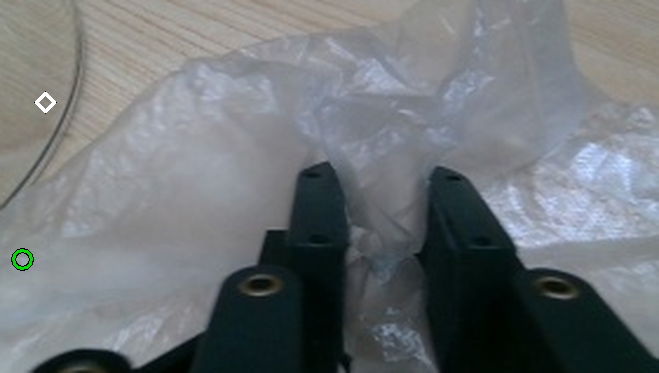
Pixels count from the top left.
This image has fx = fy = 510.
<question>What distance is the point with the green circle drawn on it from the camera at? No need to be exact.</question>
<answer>0.11 metres.</answer>
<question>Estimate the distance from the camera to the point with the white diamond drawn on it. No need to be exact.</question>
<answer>0.13 metres.</answer>
